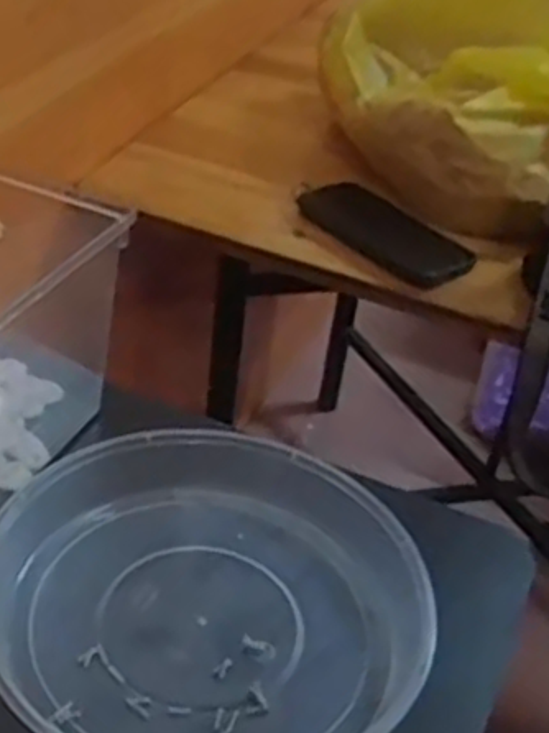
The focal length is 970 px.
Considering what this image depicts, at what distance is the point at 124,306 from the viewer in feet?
4.342

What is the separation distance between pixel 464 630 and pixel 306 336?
1337mm

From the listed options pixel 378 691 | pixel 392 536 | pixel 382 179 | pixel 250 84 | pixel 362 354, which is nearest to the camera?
pixel 378 691

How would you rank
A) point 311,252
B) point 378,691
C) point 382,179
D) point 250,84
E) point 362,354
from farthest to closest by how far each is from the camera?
point 362,354
point 250,84
point 382,179
point 311,252
point 378,691

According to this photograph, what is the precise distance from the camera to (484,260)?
0.912m

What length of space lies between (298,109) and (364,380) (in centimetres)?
80.0

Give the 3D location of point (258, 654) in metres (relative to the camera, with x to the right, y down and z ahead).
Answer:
(-0.008, 0.153, 0.506)

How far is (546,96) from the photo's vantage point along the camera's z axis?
0.995 meters

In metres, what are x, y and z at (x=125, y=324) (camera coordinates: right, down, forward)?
(-0.207, -0.058, 1.348)

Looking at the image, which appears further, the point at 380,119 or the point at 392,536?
the point at 380,119

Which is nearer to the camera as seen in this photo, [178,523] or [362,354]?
[178,523]

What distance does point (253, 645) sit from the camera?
1.671ft

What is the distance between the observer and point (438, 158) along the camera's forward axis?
935 millimetres

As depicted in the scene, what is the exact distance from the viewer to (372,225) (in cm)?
93.2

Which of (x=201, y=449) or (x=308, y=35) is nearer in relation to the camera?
(x=201, y=449)

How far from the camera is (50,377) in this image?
2.176ft

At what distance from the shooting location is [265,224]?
0.932 m

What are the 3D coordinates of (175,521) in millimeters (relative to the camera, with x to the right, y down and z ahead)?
(-61, 95, 585)

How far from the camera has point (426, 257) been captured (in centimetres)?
89.3

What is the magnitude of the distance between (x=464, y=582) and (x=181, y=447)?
185 millimetres

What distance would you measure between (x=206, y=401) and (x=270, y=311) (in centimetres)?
47.9

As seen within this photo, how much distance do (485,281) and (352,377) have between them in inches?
39.02

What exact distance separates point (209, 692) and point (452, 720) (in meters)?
0.142
